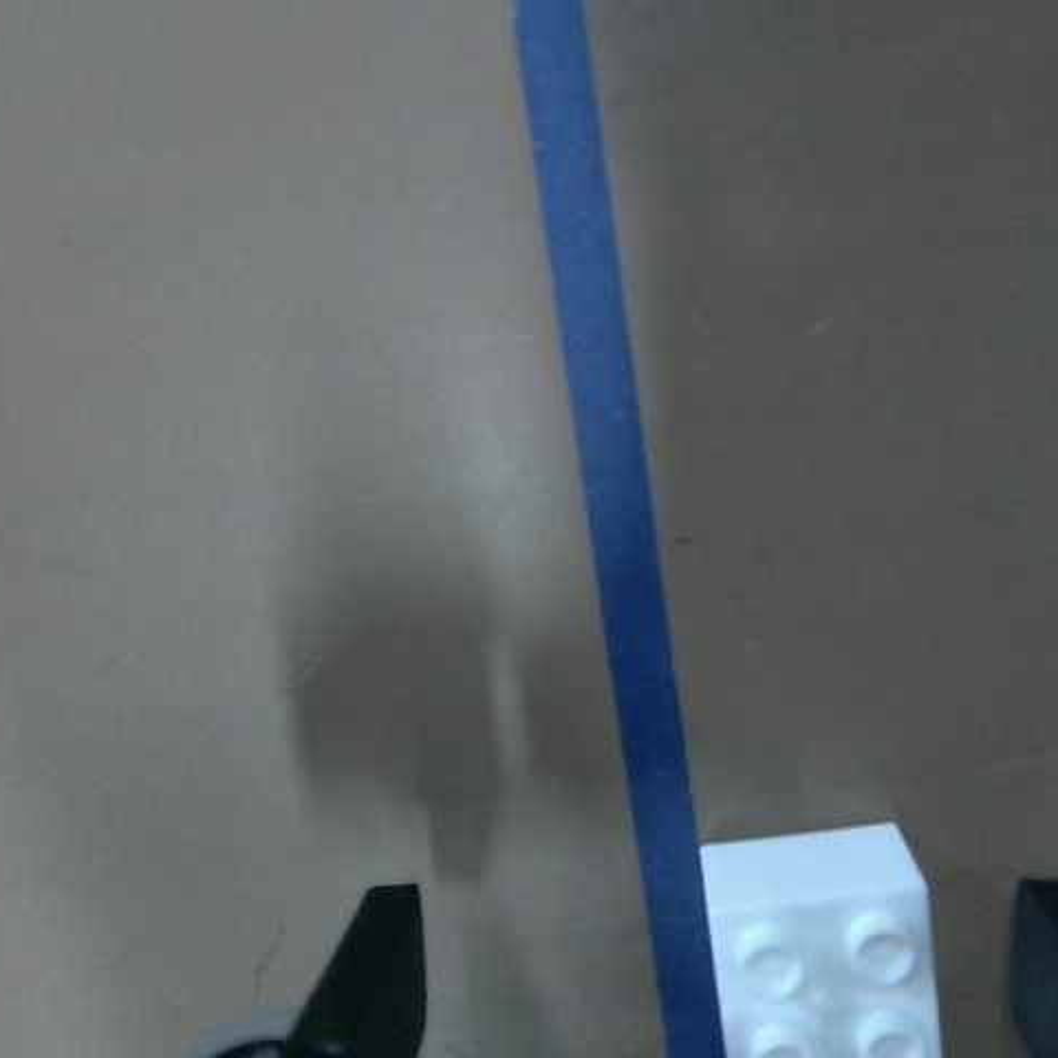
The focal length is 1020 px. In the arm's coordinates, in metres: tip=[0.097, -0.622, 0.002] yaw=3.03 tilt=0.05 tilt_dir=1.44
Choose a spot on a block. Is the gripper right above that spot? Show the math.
Block: pixel (818, 915)
Going straight down, the gripper lands at: (724, 899)
Gap right in the picture ~ 0.014 m
Gap up in the picture ~ 0.003 m
Picture right, in the arm's axes = (cos(yaw), sin(yaw)) = (cos(3.03), sin(3.03)) = (-0.994, 0.111)
Picture up, in the arm's axes = (-sin(yaw), cos(yaw)) = (-0.111, -0.994)
Move = gap right * picture right + gap up * picture up = 0.014 * (-0.994, 0.111) + 0.003 * (-0.111, -0.994) = (-0.014, -0.001) m
Target = tip + move = (0.097, -0.622) + (-0.014, -0.001) = (0.083, -0.623) m
Distance to move = sqrt((-0.014)**2 + (-0.001)**2) = 0.014 m
Lined up (within 0.02 m)? 0.014 < 0.02, so yes
